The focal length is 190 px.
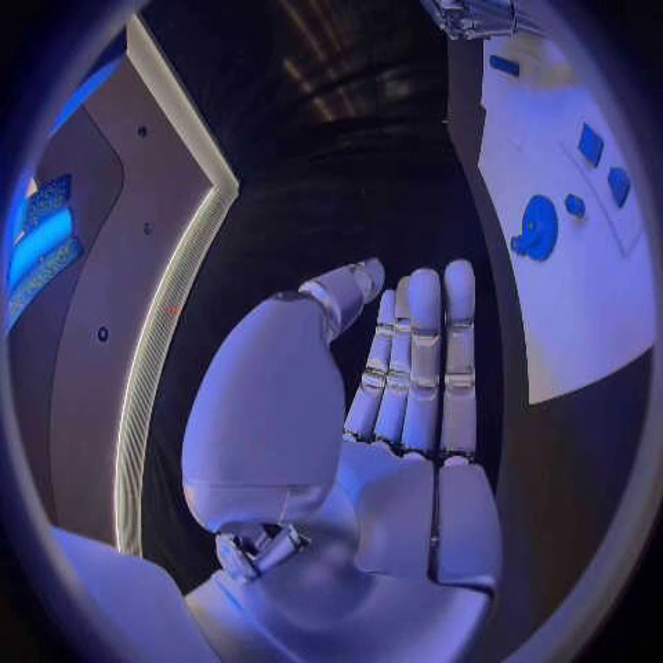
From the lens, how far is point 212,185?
5.077ft

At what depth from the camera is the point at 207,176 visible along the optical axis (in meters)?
1.499
